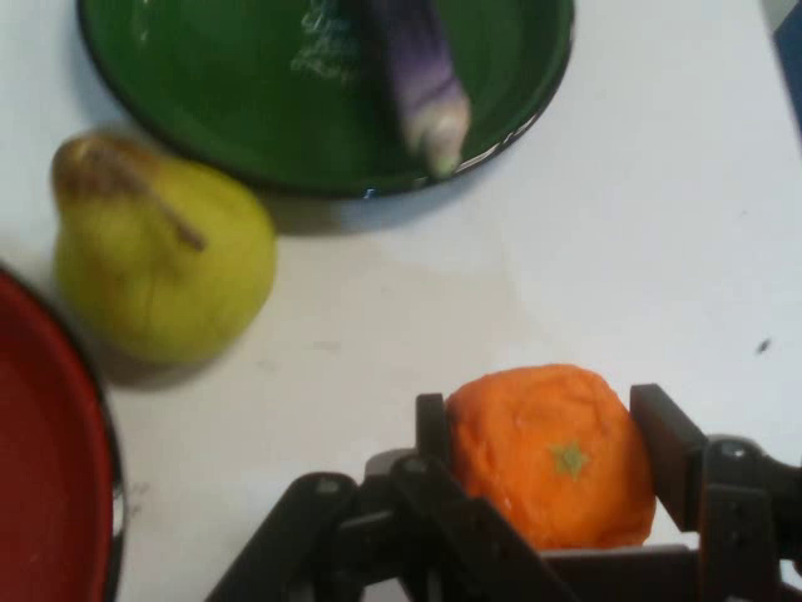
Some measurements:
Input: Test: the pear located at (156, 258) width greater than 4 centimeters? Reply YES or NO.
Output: YES
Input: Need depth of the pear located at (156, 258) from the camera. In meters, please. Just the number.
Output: 0.244
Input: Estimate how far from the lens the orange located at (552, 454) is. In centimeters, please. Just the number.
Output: 15.9
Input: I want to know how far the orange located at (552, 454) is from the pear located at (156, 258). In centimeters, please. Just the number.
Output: 14.6
